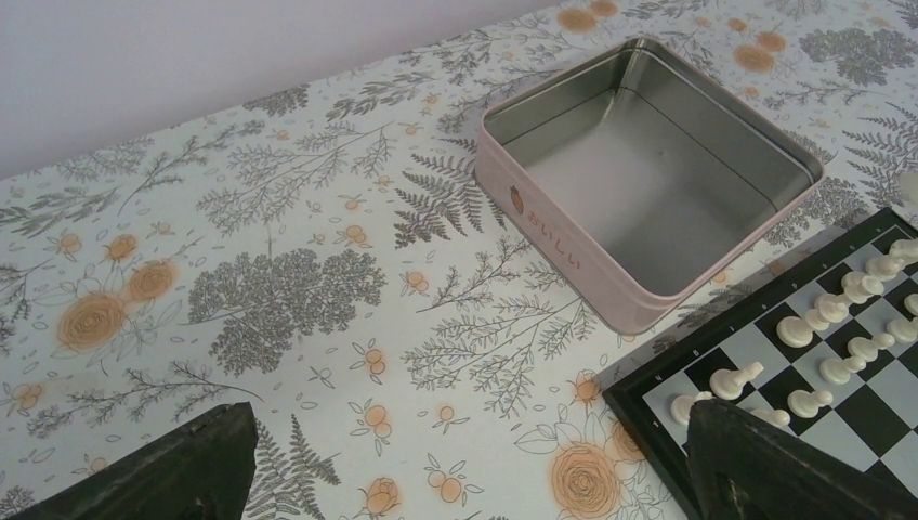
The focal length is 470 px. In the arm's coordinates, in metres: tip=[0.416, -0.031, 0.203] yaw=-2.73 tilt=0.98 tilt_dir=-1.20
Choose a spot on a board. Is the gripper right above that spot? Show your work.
Board: pixel (862, 428)
Going straight down, the gripper lands at: (452, 499)
Error right in the picture ≈ 0.239 m
Error up in the picture ≈ 0.036 m
Picture right, in the arm's axes = (cos(yaw), sin(yaw)) = (cos(-2.73), sin(-2.73)) = (-0.916, -0.400)
Picture up, in the arm's axes = (-sin(yaw), cos(yaw)) = (0.400, -0.916)
Move = error right × picture right + error up × picture up = 0.239 × (-0.916, -0.400) + 0.036 × (0.400, -0.916) = (-0.205, -0.129) m
New position = tip + move = (0.416, -0.031) + (-0.205, -0.129) = (0.211, -0.160) m
Length of the move = √((-0.205)² + (-0.129)²) = 0.242 m
Lined up (within 0.02 m)? 0.242 ≥ 0.02, so no
